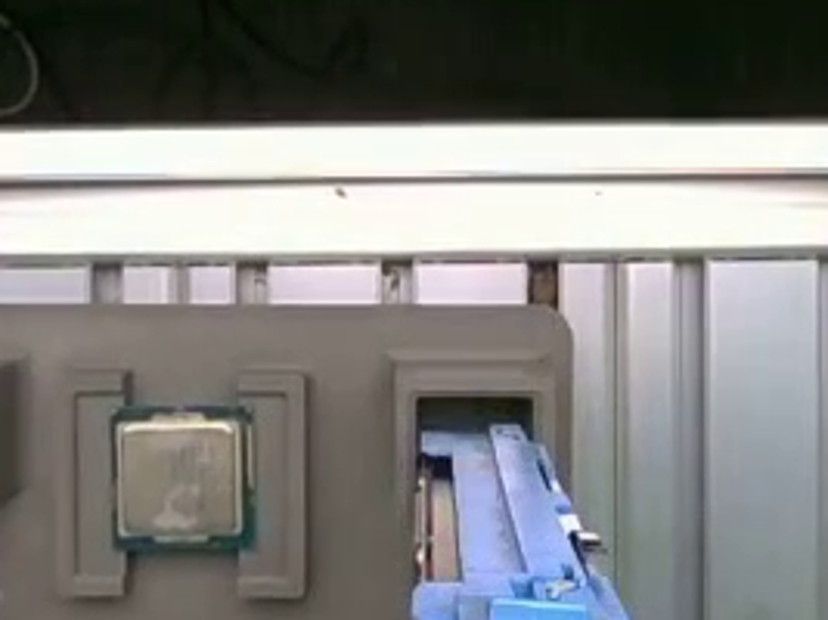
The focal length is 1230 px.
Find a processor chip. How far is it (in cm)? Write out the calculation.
Pixel: (178, 460)
Endpoints: (181, 412), (185, 548)
Span in pixels = √((185 − 181)² + (548 − 412)²) = 136 px
True span ≈ 3.6 cm
Depth = focal length × true span / span in pixels = 1230 × 3.6 / 136 = 32.6 cm
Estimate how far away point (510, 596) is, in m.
0.15
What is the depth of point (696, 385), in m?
0.34
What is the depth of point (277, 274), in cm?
33.6
